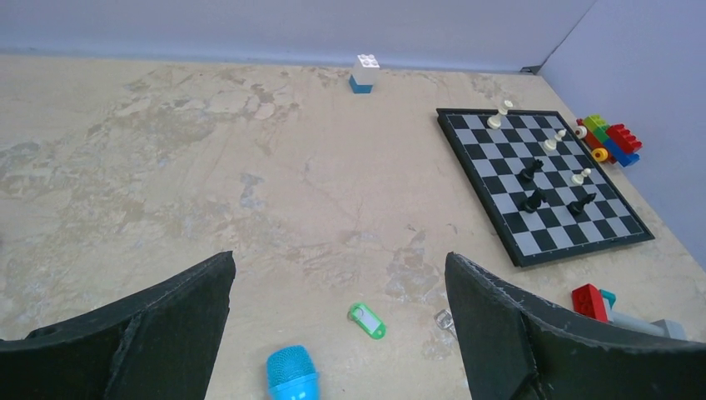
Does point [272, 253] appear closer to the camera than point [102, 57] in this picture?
yes
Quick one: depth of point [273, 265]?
about 42.3cm
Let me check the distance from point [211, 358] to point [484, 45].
about 85.8cm
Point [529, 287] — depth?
about 51.2cm
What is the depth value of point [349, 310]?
about 41.9cm
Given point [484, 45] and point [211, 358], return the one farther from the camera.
point [484, 45]
